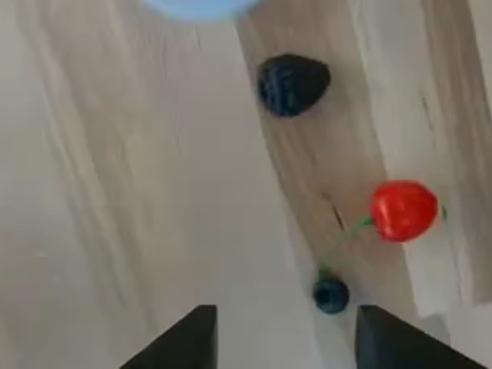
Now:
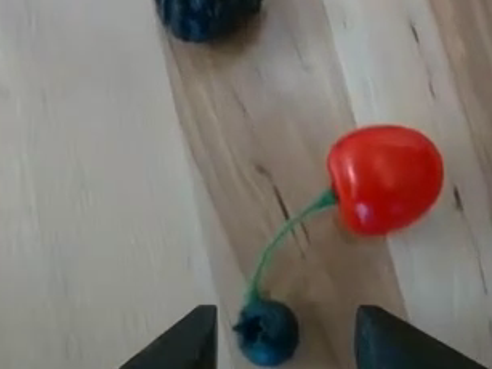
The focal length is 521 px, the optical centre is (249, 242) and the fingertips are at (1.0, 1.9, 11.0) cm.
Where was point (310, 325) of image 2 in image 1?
[355, 290]
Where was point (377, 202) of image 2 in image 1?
[398, 228]
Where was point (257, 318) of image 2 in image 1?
[323, 287]
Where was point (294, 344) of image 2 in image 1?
[346, 301]
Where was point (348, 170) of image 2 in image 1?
[382, 208]
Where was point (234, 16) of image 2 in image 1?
[311, 104]
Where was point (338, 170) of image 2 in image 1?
[376, 207]
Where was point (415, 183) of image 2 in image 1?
[421, 217]
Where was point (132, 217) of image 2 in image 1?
[242, 226]
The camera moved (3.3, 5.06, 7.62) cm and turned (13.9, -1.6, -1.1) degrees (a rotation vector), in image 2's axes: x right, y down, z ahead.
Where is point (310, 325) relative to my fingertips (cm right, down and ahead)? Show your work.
Same point in image 1: (355, 290)
Lens distortion: small
Corrected for the turn = (355, 290) rotated by (-13.9, 1.6, 1.1) degrees = (374, 426)
Parallax in y = 426 - 325 = 101 px
Pixels from centre = 426 - 242 = 184 px
Depth = (focal length * move down - pixels from centre * move ahead) / parallax = (521 * 5.06 - 184 * 7.62) / 101 = (2636.26 - 1402.08) / 101 = 1234.18 / 101 = 12.2 cm
Right of the camera = (x - centre x) * depth / focal length = (310 - 249) * 12.2 / 521 = 1.4 cm
Down from the camera = (y - centre y) * depth / focal length = (325 - 242) * 12.2 / 521 = 1.9 cm
From the fingertips = (right, down, depth) - fingertips = (1.4, 1.9, 12.2) - (1.0, 1.9, 11.0) = (0.4, 0.0, 1.2) cm
Would closing now pinch that exact spot? maybe
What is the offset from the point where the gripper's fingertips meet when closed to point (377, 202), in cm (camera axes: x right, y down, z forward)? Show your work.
Same point in image 1: (398, 228)
Lens distortion: small
Corrected for the turn = (398, 228) rotated by (-13.9, 1.6, 1.1) degrees = (417, 360)
Parallax in y = 360 - 202 = 158 px
Pixels from centre = 360 - 242 = 118 px
Depth = (focal length * move down - pixels from centre * move ahead) / parallax = (521 * 5.06 - 118 * 7.62) / 158 = (2636.26 - 899.16) / 158 = 1737.1 / 158 = 11.0 cm
Right of the camera = (x - centre x) * depth / focal length = (377 - 249) * 11.0 / 521 = 2.7 cm
Down from the camera = (y - centre y) * depth / focal length = (202 - 242) * 11.0 / 521 = -0.8 cm
From the fingertips = (right, down, depth) - fingertips = (2.7, -0.8, 11.0) - (1.0, 1.9, 11.0) = (1.7, -2.7, 0.0) cm
Would closing now pinch that exact spot? no
